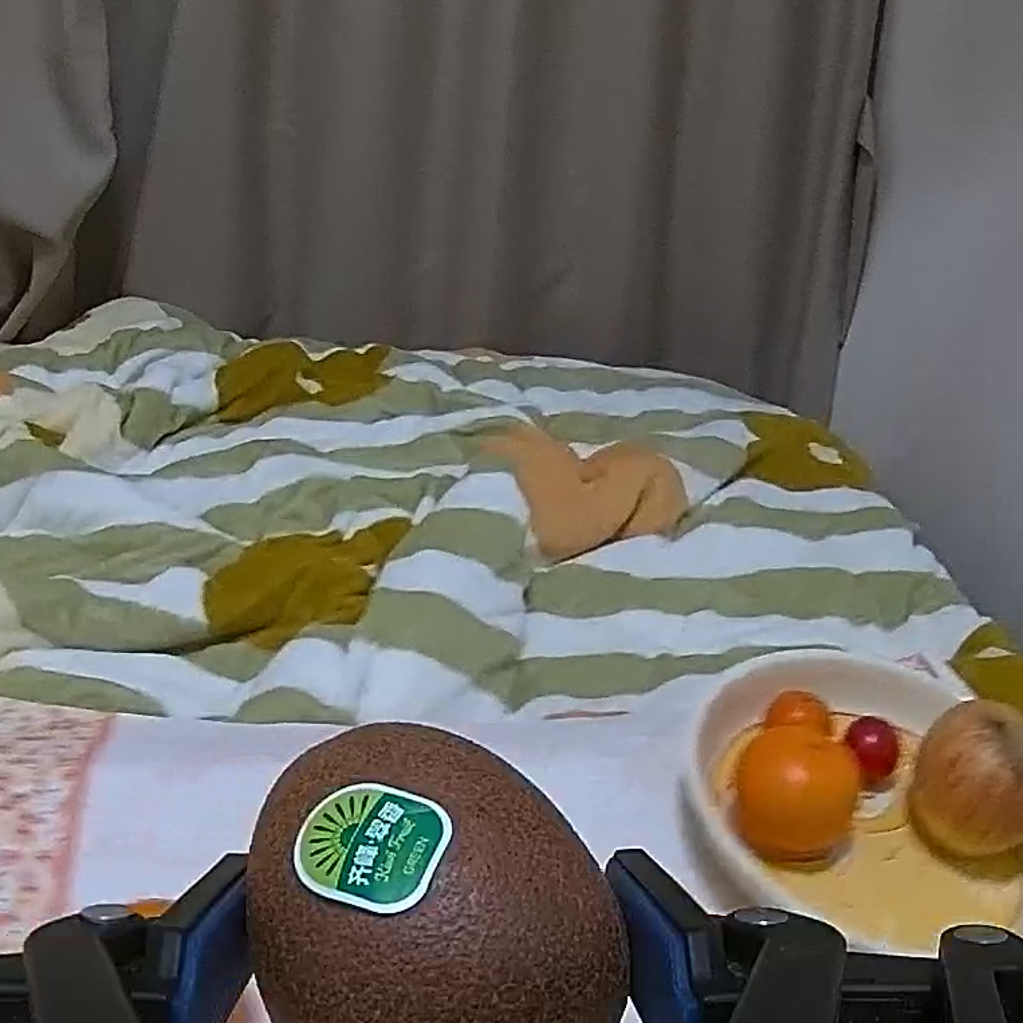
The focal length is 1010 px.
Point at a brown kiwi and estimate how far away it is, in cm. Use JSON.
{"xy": [433, 1011], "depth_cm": 11.8}
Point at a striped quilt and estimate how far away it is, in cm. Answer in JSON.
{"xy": [142, 508], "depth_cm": 91.9}
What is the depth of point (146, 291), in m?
1.376
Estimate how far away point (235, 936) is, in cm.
12.9
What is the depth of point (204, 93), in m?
1.197
